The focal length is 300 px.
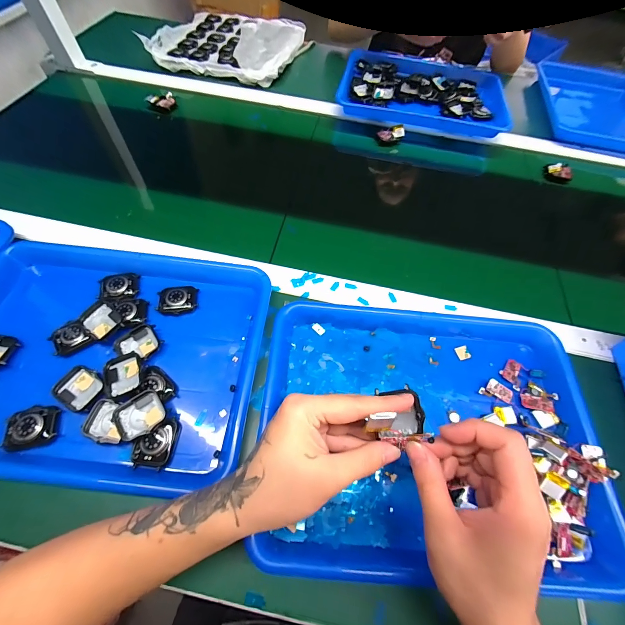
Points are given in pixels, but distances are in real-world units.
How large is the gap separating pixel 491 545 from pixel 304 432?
4.97 inches

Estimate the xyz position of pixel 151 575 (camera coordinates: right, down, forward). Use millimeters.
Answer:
(-111, 181, 207)

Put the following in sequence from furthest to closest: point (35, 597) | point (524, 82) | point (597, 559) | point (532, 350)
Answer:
point (524, 82) → point (532, 350) → point (597, 559) → point (35, 597)

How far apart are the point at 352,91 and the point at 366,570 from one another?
0.73m

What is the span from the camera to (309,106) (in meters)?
0.59

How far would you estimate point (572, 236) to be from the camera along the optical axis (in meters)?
1.16

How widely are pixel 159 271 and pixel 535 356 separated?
47.1 centimetres

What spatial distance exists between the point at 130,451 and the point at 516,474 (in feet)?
1.03

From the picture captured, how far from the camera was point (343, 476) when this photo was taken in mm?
202

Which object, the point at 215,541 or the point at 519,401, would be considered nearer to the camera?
the point at 215,541

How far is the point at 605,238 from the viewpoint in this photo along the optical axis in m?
1.07

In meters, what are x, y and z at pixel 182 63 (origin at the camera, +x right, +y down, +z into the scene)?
(-0.267, -0.512, 0.619)

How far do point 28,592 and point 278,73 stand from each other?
81.2 cm

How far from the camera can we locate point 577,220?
114.2 cm

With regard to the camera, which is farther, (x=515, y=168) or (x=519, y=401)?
(x=515, y=168)

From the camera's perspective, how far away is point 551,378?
0.34 m

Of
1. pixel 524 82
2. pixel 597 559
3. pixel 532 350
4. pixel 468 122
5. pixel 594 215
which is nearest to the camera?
pixel 597 559

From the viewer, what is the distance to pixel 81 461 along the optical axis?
11.32 inches

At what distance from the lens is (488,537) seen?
0.18 meters

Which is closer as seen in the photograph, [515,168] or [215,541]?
[215,541]

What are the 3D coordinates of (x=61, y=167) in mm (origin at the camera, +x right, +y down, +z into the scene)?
(-571, -329, 685)

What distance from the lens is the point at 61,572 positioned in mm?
193

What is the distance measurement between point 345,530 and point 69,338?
346 mm
